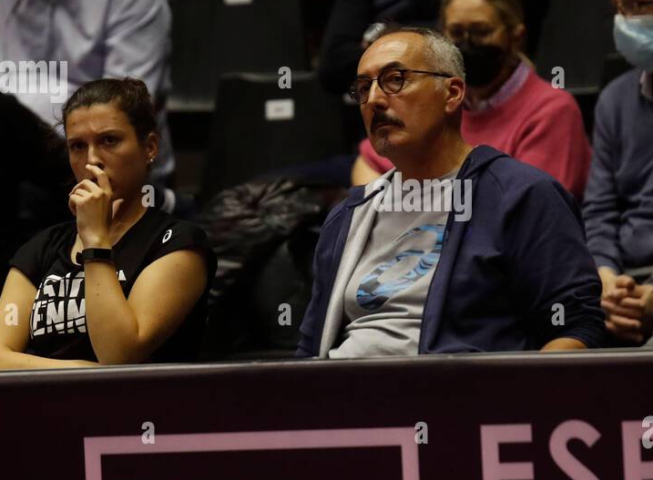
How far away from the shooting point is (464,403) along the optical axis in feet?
15.5

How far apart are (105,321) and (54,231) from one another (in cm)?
71

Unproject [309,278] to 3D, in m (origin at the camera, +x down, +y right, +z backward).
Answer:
(0.09, -0.04, -7.92)

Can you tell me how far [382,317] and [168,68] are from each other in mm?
3776

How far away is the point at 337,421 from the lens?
4.81 m

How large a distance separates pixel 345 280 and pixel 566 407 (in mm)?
1725

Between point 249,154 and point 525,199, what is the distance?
3.28 metres

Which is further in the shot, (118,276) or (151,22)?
(151,22)

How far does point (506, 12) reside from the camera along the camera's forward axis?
7.89 m

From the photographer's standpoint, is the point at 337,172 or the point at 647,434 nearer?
the point at 647,434

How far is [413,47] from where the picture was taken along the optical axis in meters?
6.34

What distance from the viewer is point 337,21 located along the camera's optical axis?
942 centimetres

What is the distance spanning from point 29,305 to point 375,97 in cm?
78

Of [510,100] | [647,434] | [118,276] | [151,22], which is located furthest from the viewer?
[151,22]

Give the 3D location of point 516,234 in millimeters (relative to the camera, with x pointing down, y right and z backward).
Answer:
(-10, 358, -6090)

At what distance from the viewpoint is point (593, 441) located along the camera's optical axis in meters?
4.67

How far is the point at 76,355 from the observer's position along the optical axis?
242 inches

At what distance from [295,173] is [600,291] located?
2.23 meters

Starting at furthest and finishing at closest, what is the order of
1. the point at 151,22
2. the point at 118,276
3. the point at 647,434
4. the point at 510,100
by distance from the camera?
the point at 151,22 → the point at 510,100 → the point at 118,276 → the point at 647,434

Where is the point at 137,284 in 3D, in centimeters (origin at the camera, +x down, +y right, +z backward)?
(8, -35, -604)

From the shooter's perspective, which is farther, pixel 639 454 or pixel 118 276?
pixel 118 276

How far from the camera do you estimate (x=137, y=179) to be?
6361mm

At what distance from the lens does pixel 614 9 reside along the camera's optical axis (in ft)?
28.6
